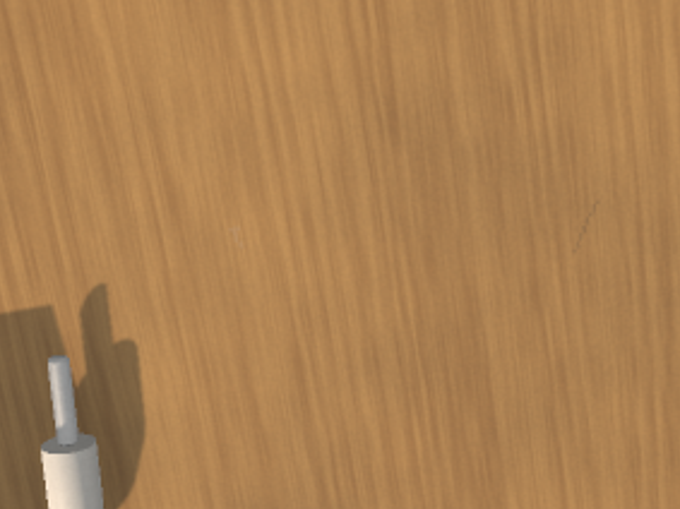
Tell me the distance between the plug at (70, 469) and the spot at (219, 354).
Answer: About 3.6 cm.
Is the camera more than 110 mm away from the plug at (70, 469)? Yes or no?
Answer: Yes.
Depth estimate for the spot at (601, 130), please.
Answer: About 18.0 cm.
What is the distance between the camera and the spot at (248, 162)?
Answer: About 19.1 cm.
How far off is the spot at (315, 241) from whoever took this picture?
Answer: About 19.2 cm.
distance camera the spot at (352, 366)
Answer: About 19.6 cm.
